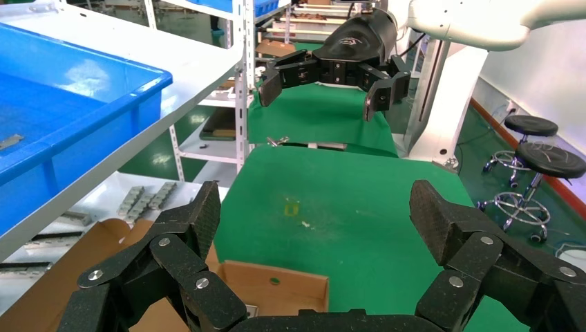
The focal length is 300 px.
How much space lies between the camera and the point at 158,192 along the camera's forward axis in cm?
89.4

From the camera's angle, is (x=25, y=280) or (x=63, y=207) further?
(x=25, y=280)

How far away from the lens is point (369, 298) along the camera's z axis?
1.663ft

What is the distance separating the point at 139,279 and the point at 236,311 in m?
0.038

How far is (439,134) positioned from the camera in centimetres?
186.8

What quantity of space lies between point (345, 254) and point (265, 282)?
0.566 ft

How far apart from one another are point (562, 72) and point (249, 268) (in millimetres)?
2947

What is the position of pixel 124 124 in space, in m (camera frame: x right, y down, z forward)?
(-0.196, -0.053, 0.346)

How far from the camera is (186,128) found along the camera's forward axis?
8.357ft

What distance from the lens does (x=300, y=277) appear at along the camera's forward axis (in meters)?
0.482

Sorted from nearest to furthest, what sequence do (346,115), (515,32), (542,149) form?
(515,32)
(346,115)
(542,149)

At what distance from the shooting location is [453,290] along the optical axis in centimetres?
7.9

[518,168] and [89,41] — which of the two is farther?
[518,168]

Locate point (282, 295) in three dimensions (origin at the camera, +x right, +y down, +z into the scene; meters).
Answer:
(-0.019, 0.209, 0.498)

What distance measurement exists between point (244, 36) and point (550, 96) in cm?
271.4

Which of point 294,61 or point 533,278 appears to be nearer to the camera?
point 533,278

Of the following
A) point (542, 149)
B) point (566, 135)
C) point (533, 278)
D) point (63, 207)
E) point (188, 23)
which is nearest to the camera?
point (533, 278)

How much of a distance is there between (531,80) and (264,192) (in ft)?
9.772

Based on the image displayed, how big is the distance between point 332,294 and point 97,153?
0.406 m

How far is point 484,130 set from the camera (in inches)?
123.70

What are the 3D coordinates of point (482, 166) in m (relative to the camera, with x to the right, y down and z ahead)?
(1.618, -0.029, 2.559)

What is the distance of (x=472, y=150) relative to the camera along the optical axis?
2.783m

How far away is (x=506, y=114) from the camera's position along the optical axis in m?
2.922
